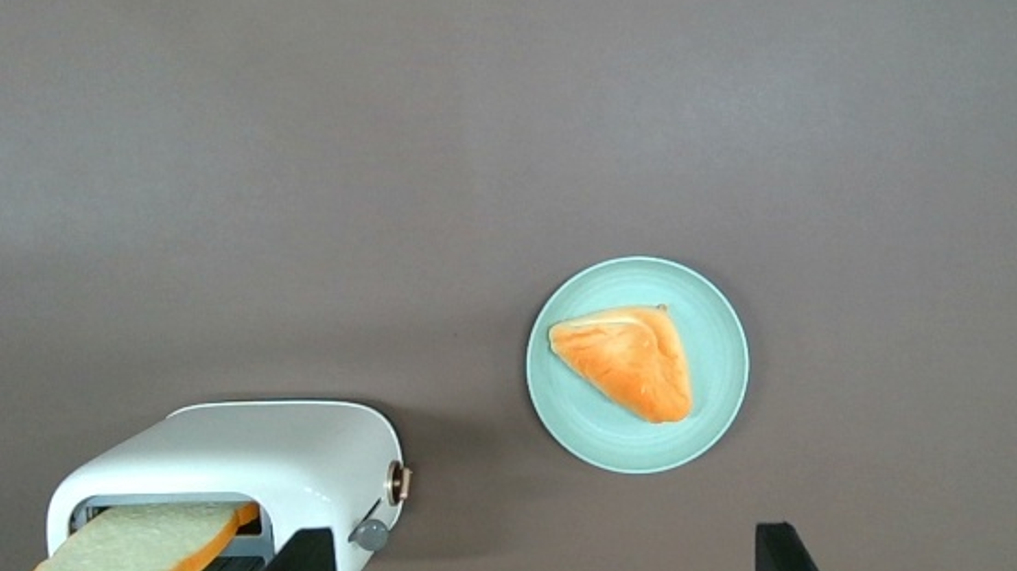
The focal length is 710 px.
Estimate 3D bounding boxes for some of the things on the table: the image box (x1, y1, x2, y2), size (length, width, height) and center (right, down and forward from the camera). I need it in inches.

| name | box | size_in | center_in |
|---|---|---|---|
| light green plate | [527, 256, 748, 473] | [7.7, 7.7, 0.7] | [4.7, 2.9, 25.4] |

